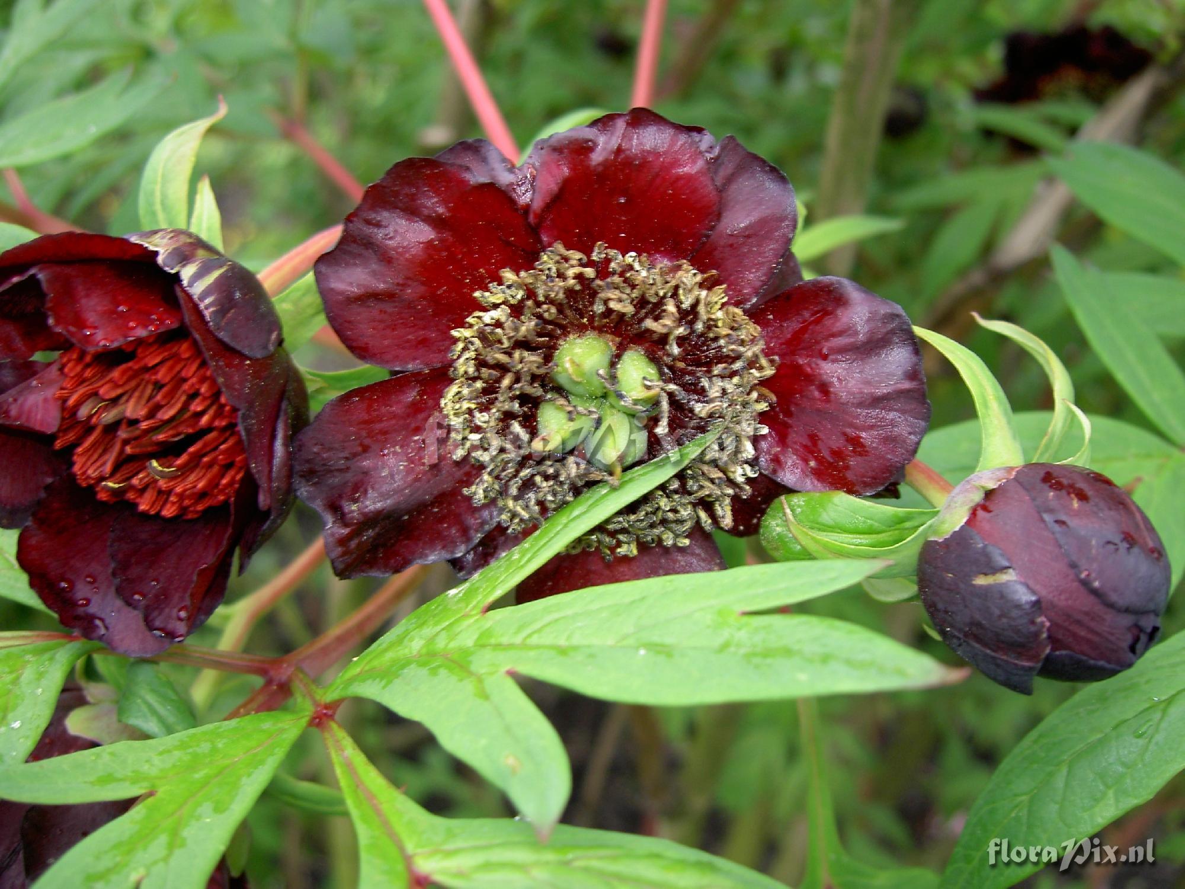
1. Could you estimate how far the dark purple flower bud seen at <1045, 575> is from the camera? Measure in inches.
Around 6.5 inches.
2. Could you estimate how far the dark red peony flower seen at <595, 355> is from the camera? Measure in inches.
Around 7.4 inches.
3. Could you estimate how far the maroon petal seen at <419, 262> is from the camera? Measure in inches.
Around 7.2 inches.
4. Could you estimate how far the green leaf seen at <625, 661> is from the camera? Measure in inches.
Around 6.1 inches.
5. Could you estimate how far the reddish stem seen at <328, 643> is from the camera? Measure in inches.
Around 7.8 inches.
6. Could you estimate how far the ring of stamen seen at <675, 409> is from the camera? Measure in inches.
Around 7.5 inches.
